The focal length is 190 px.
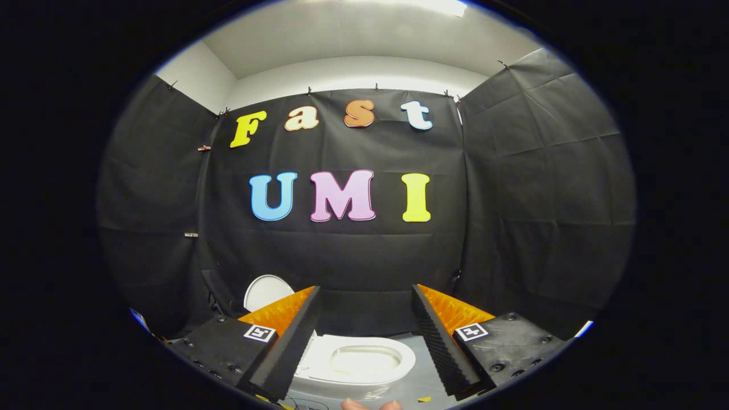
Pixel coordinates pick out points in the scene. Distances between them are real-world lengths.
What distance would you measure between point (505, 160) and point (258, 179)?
56.28 inches

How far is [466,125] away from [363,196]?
2.912 ft

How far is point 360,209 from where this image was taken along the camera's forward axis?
100.9cm

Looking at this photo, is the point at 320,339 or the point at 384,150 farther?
the point at 384,150

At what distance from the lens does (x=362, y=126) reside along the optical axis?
1057 mm

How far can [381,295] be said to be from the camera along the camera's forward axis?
37.95 inches

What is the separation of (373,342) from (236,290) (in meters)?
1.012

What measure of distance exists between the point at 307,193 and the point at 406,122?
806 mm

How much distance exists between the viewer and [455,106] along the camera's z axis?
1060 mm

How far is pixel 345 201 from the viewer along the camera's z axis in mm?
1011

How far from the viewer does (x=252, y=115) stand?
1036 mm

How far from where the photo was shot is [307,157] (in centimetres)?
102.8

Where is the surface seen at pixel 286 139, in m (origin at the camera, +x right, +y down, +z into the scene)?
(-0.541, -0.545, 1.034)

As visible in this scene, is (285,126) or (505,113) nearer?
(505,113)

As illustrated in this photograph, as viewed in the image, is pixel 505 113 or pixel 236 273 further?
pixel 236 273

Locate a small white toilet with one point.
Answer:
(356,364)

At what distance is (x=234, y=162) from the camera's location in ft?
3.281

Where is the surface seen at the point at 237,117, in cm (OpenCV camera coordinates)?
(-107.2, -89.1, 102.6)
